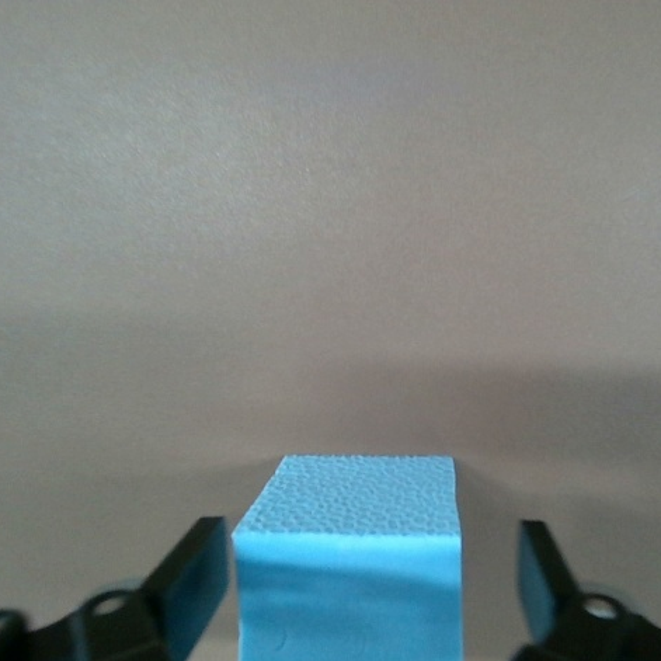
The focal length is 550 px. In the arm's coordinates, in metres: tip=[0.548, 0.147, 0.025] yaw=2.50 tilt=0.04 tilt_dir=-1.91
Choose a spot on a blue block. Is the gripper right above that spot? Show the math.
Blue block: pixel (347, 562)
Spot straight below the gripper: (377, 536)
Error right in the picture ≈ -0.006 m
Error up in the picture ≈ 0.006 m, ignoring height (the point only appears below the landing spot because of the viewpoint)
Picture right, in the arm's axes = (cos(yaw), sin(yaw)) = (cos(2.50), sin(2.50)) = (-0.801, 0.598)
Picture up, in the arm's axes = (-sin(yaw), cos(yaw)) = (-0.598, -0.801)
Move = error right × picture right + error up × picture up = -0.006 × (-0.801, 0.598) + 0.006 × (-0.598, -0.801) = (0.001, -0.008) m
Target = tip + move = (0.548, 0.147) + (0.001, -0.008) = (0.549, 0.139) m
Distance to move = √(0.001² + (-0.008)²) = 0.008 m
Lined up (within 0.02 m)? 0.008 < 0.02, so yes
